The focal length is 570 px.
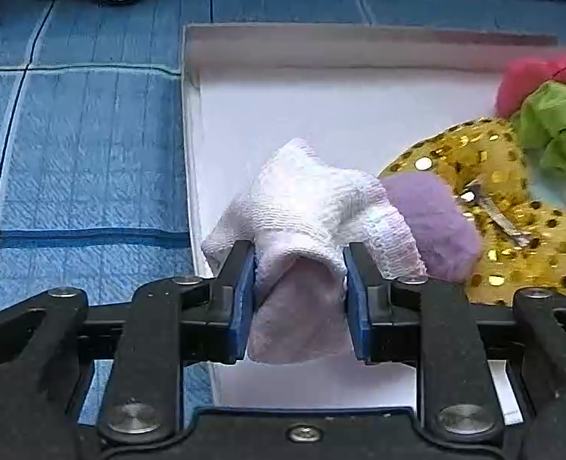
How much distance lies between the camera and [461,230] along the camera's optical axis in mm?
232

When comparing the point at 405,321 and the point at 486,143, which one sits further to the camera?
the point at 486,143

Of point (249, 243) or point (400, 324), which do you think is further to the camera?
point (249, 243)

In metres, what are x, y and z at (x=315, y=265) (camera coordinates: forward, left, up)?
(0.139, -0.008, -0.009)

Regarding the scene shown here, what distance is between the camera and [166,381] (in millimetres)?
74

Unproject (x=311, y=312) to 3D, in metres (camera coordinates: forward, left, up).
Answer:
(0.145, -0.007, -0.021)

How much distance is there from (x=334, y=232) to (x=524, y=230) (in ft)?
0.463

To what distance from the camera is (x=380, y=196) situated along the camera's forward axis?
155 mm

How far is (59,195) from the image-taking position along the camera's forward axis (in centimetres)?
25.9

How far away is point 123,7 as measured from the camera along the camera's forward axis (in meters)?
0.340

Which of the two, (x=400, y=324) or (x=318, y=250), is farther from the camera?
(x=318, y=250)

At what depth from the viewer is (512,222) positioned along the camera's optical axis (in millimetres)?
251

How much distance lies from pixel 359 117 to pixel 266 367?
15.5cm

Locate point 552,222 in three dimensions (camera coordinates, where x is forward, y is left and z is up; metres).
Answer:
(0.245, -0.126, -0.001)

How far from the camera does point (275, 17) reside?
36.0 cm

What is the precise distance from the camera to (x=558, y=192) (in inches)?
12.14

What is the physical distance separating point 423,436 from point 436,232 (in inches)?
6.80

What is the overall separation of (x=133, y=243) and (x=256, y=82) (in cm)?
12.3

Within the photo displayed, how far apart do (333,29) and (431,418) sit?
280 mm

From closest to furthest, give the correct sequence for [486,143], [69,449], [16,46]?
1. [69,449]
2. [486,143]
3. [16,46]

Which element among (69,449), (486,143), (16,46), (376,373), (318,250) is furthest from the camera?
(16,46)

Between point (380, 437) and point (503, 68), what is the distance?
347 mm

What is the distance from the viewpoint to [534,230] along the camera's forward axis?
243mm
